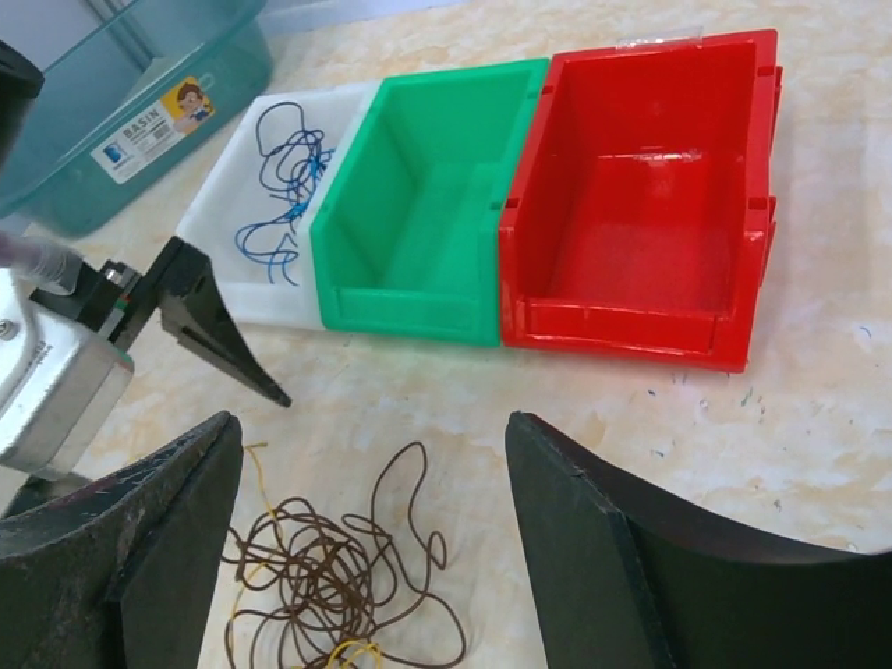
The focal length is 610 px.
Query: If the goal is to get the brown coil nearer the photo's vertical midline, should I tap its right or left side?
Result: left
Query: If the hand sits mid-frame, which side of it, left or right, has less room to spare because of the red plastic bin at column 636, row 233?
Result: right
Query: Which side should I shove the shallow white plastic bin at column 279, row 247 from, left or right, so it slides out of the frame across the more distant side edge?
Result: left
